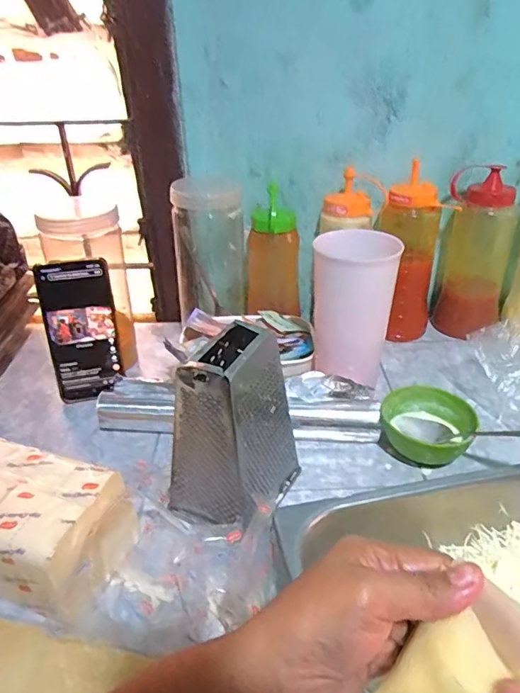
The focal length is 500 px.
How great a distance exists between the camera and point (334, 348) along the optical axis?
556mm

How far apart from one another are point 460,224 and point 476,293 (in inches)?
3.83

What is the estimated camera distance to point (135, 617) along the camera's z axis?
38.5 centimetres

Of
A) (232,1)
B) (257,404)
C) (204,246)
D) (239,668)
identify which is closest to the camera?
(239,668)

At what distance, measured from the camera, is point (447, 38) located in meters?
0.581

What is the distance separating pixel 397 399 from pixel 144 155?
453 mm

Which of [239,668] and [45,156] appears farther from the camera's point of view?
[45,156]

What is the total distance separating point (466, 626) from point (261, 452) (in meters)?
0.222

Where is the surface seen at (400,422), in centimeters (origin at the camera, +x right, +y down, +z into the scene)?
(15.1, 8.2, 53.6)

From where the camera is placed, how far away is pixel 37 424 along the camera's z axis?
1.880 ft

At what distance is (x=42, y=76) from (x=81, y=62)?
5.5 centimetres

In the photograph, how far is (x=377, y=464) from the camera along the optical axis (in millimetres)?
511

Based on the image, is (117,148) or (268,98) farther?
(117,148)

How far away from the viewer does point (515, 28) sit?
1.885ft

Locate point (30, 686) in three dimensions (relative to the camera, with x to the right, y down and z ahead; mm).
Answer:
(-151, 224, 329)

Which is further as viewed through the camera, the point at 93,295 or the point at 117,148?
the point at 117,148

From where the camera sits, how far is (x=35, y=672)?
1.097 feet

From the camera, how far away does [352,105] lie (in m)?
0.619

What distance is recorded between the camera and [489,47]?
586 mm

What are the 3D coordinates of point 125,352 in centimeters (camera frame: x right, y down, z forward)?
(-17.4, 0.8, 64.8)

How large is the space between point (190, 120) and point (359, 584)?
57.0 centimetres

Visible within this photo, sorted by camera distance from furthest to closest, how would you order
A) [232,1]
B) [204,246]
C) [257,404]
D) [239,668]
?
[204,246] > [232,1] > [257,404] > [239,668]

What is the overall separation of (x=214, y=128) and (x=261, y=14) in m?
0.133
